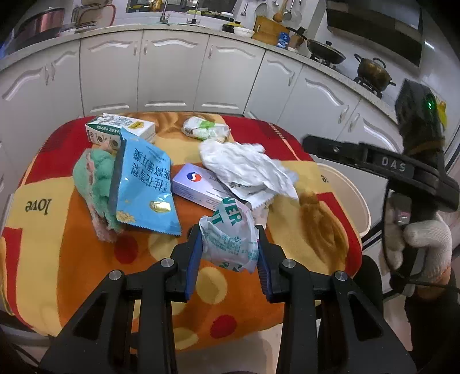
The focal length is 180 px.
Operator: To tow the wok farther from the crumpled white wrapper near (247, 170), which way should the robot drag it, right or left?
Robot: Right
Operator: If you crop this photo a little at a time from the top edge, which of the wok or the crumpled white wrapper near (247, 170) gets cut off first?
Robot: The wok
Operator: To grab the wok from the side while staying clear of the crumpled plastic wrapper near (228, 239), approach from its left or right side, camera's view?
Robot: Right
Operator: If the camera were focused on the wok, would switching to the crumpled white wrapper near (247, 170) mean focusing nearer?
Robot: Yes
